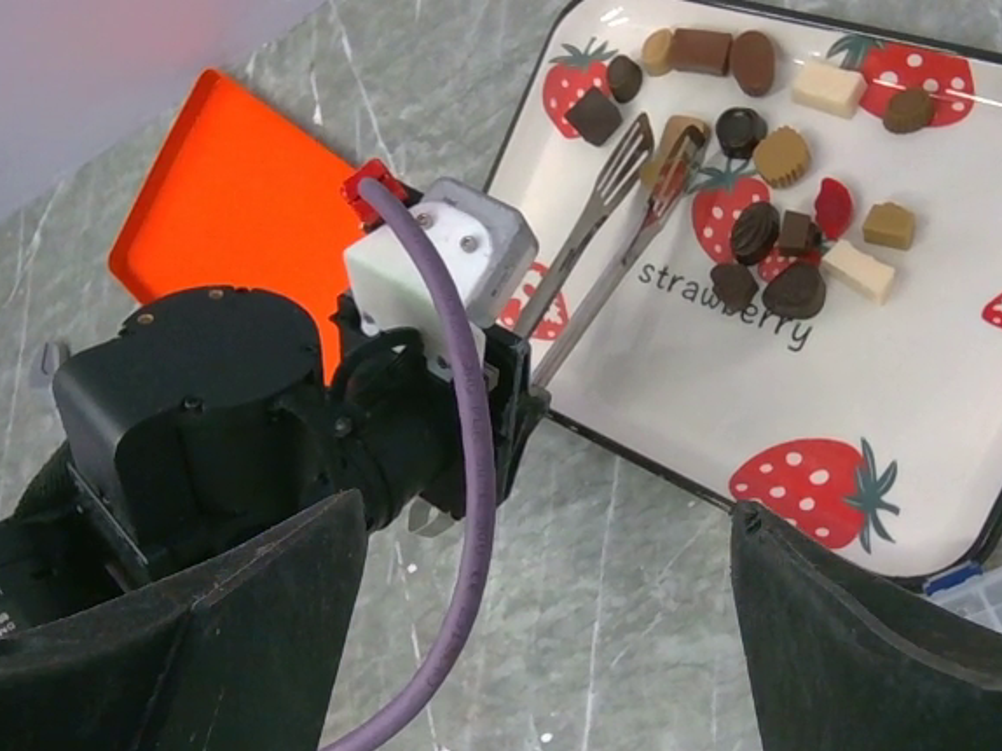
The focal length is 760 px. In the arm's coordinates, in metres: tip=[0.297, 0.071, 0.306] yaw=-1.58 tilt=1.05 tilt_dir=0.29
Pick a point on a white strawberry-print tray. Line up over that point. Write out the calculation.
White strawberry-print tray: at (868, 414)
Spot straight below the gripper: (807, 504)
Offset right in the image ≈ 0.033 m
Offset up in the image ≈ 0.048 m
Image right, in the arm's axes = (cos(yaw), sin(yaw)) = (cos(-1.58), sin(-1.58)) = (-0.009, -1.000)
Image up, in the arm's axes = (-sin(yaw), cos(yaw)) = (1.000, -0.009)
Move = offset right × image right + offset up × image up = 0.033 × (-0.009, -1.000) + 0.048 × (1.000, -0.009) = (0.048, -0.033) m
New position = tip + move = (0.297, 0.071) + (0.048, -0.033) = (0.345, 0.038) m
Distance to move = √(0.048² + (-0.033)²) = 0.058 m
Lined up before the move (within 0.02 m)? 0.058 ≥ 0.02, so no
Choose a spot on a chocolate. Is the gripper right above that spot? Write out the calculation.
Chocolate: at (697, 44)
Spot straight below the gripper: (807, 504)
Offset right in the image ≈ -0.050 m
Offset up in the image ≈ 0.269 m
Image right, in the arm's axes = (cos(yaw), sin(yaw)) = (cos(-1.58), sin(-1.58)) = (-0.009, -1.000)
Image up, in the arm's axes = (-sin(yaw), cos(yaw)) = (1.000, -0.009)
Move = offset right × image right + offset up × image up = -0.050 × (-0.009, -1.000) + 0.269 × (1.000, -0.009) = (0.269, 0.048) m
New position = tip + move = (0.297, 0.071) + (0.269, 0.048) = (0.566, 0.119) m
Distance to move = √(0.269² + 0.048²) = 0.273 m
Lined up (within 0.02 m)? 0.273 ≥ 0.02, so no
